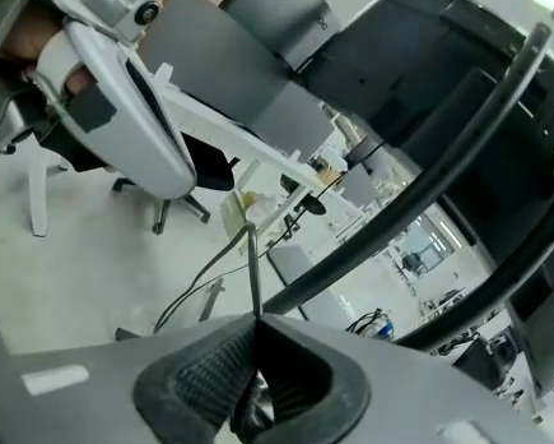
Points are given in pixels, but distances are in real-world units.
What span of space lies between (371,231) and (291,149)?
0.606m

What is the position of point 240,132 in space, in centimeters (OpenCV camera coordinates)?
(-12.3, -31.0, 61.8)

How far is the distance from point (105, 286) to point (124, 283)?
8.3cm

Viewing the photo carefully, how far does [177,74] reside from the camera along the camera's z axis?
394 mm

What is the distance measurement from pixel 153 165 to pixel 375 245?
323mm

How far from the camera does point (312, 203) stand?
6.214 feet

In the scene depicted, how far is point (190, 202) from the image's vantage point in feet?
3.872

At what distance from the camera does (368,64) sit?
0.389 metres

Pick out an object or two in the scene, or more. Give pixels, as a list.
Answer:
- thin black cable [252,273]

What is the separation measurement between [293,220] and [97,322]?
1938mm

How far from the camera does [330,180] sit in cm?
112.5

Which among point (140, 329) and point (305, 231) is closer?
point (140, 329)

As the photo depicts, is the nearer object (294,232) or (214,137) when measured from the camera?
(214,137)

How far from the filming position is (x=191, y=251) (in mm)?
1056

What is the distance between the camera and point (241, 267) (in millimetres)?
1284

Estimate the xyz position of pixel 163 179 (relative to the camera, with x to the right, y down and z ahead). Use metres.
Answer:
(-0.058, -0.022, 0.088)

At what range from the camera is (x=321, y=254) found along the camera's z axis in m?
2.512
